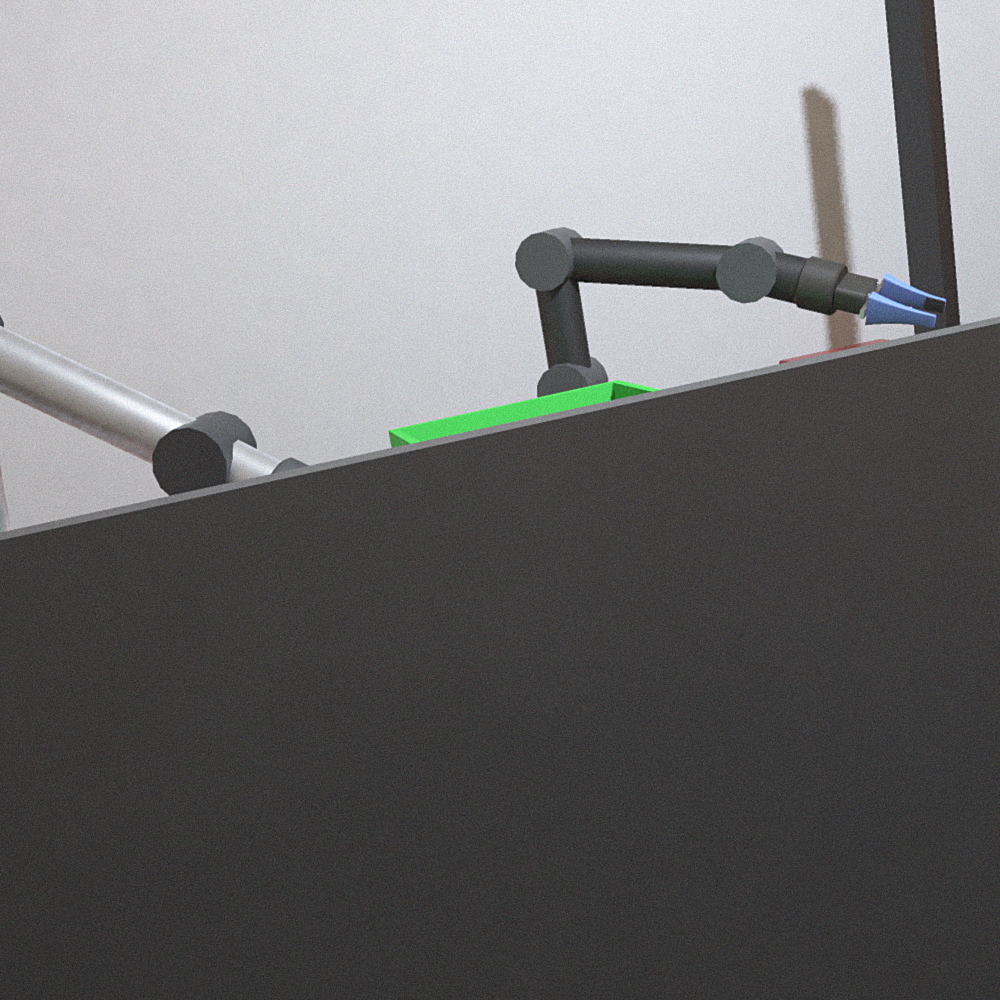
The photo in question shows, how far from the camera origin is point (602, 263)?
1.63 m

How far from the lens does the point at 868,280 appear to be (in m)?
1.55

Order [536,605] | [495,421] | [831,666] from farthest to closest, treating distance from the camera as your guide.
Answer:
[495,421] → [831,666] → [536,605]

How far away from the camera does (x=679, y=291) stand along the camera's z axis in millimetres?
3704

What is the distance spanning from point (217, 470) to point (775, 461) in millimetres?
558

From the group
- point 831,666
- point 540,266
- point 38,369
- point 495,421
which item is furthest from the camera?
point 540,266

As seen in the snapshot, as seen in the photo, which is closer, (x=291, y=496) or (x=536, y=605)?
(x=291, y=496)

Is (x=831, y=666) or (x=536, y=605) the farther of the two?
(x=831, y=666)

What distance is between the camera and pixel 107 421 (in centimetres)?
109.6

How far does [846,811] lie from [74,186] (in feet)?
11.04

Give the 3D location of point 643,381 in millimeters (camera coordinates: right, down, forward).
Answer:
(434, -358, 3764)

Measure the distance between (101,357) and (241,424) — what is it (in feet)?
9.04

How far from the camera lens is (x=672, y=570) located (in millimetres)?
693

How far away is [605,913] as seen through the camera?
2.371 feet

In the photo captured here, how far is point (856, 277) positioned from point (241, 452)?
33.36 inches

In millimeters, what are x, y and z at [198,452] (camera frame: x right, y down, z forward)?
(-263, -41, 1085)

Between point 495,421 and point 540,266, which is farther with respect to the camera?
point 540,266

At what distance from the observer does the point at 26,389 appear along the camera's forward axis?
1.09m

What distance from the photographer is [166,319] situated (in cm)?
368.5

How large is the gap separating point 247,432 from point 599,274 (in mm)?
659

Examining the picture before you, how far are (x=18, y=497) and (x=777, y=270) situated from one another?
289.0cm

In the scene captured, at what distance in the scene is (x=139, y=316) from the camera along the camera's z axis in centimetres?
368.1

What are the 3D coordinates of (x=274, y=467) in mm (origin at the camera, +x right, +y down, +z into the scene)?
(-199, -29, 1100)
